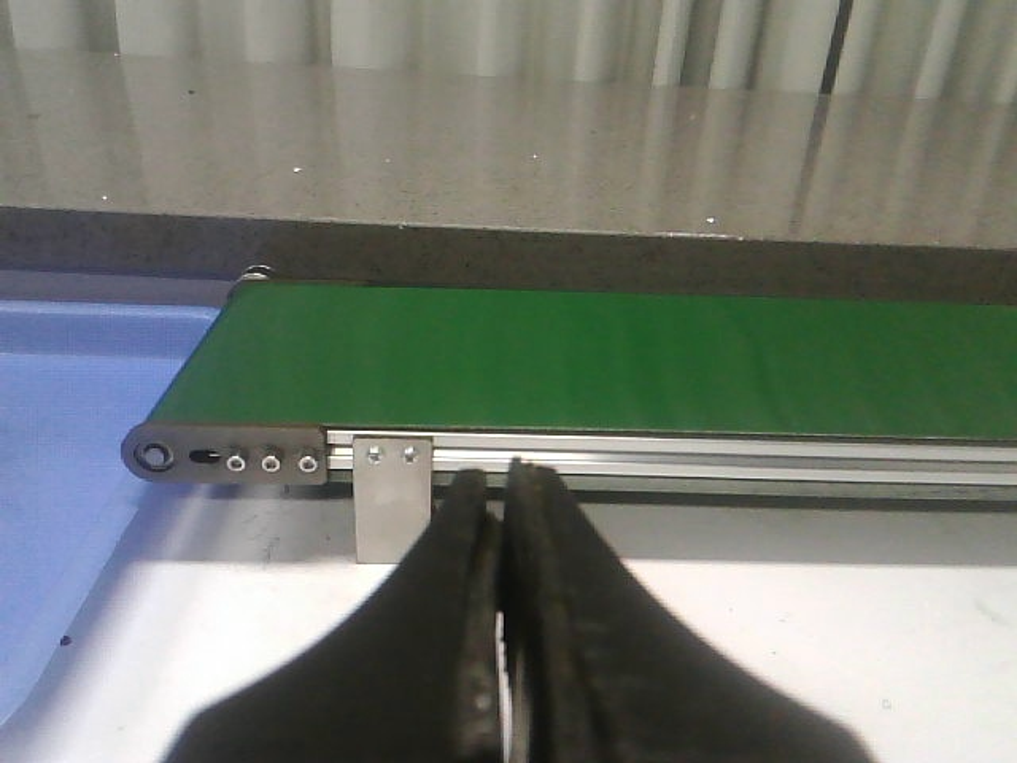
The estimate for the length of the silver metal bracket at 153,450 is 8 centimetres.
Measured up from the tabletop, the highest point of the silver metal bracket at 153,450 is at 7 centimetres.
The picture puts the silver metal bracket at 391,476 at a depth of 34 centimetres.
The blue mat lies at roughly 48 centimetres from the camera.
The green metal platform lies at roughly 37 centimetres from the camera.
